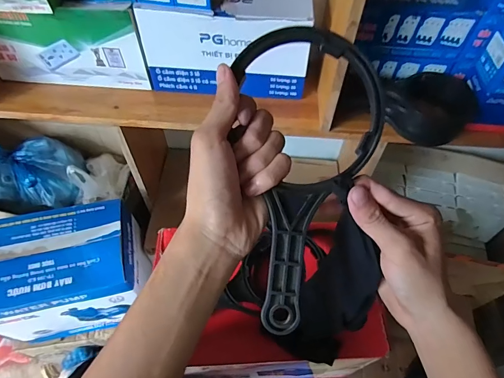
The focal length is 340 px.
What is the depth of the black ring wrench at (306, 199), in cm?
28.0
